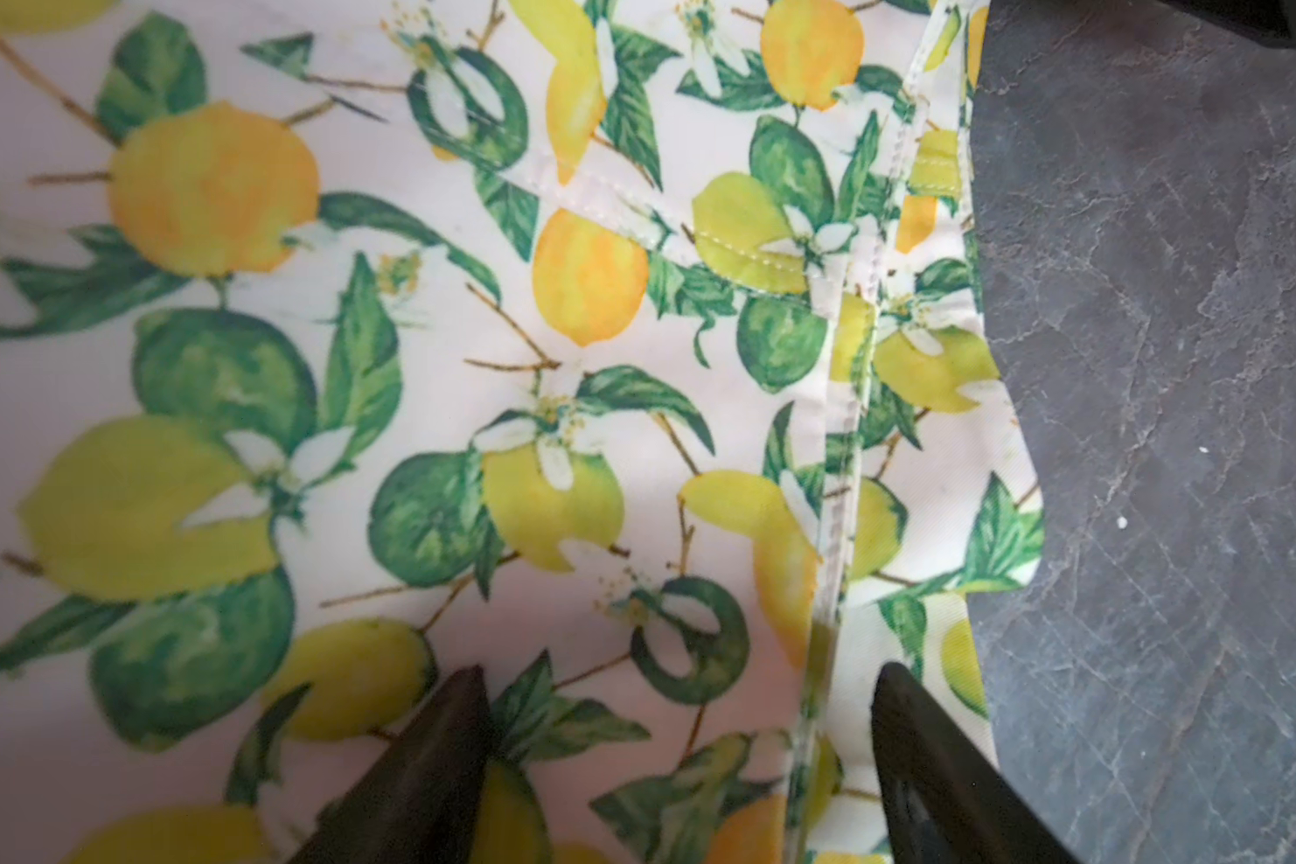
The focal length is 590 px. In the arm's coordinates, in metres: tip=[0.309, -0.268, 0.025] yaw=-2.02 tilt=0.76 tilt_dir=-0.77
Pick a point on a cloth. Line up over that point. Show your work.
Cloth: at (415, 289)
Where the gripper would land: (673, 702)
Gap right in the picture: about -0.044 m
Gap up in the picture: about 0.061 m
Picture right, in the arm's axes = (cos(yaw), sin(yaw)) = (cos(-2.02), sin(-2.02)) = (-0.434, -0.901)
Picture up, in the arm's axes = (-sin(yaw), cos(yaw)) = (0.901, -0.434)
Move = gap right * picture right + gap up * picture up = -0.044 * (-0.434, -0.901) + 0.061 * (0.901, -0.434) = (0.074, 0.013) m
Target = tip + move = (0.309, -0.268) + (0.074, 0.013) = (0.383, -0.255) m
Length of the move = sqrt(0.074^2 + 0.013^2) = 0.075 m
Lined up already (within 0.02 m)? 0.075 >= 0.02, so no
